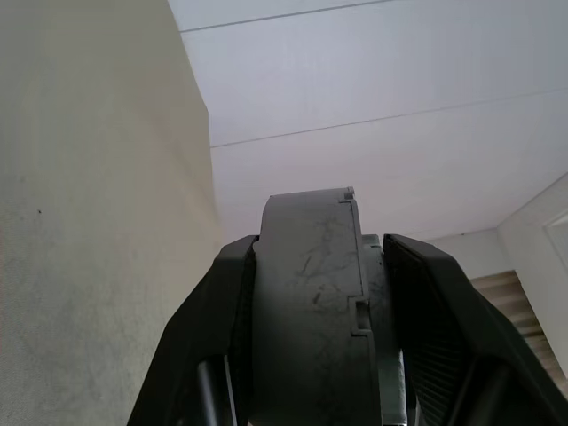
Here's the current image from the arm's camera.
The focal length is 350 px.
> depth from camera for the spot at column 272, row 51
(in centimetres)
About 81.5 centimetres.
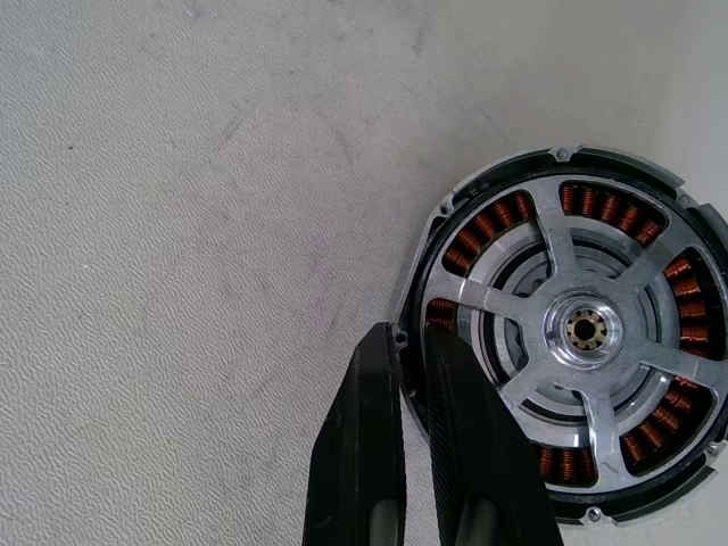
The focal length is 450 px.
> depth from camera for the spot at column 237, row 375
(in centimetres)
About 12.0 centimetres.
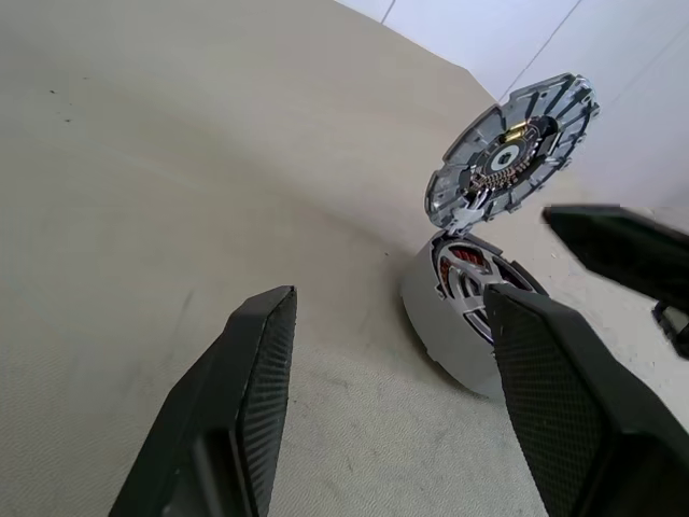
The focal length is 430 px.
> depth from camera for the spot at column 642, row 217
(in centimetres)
About 17.6 centimetres.
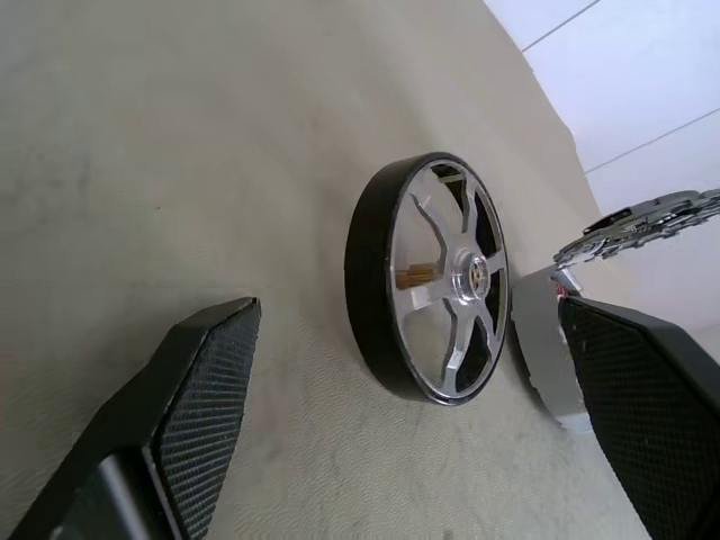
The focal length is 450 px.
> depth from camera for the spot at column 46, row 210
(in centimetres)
About 8.7 centimetres.
